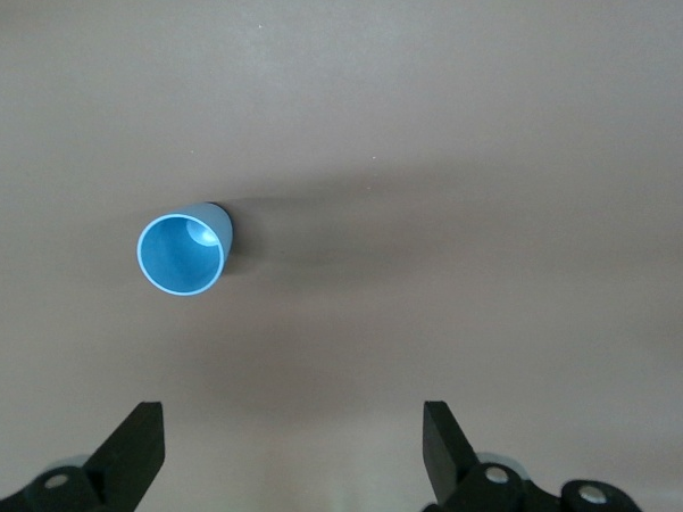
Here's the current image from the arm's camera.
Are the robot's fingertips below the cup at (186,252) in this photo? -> Yes.
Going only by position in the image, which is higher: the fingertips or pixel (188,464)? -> The fingertips are higher in the image.
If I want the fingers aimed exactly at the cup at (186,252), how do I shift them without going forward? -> Move 0.138 m left and 0.026 m up to align with the cup at (186,252).
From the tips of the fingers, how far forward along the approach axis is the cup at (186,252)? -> Estimated 0.318 m.
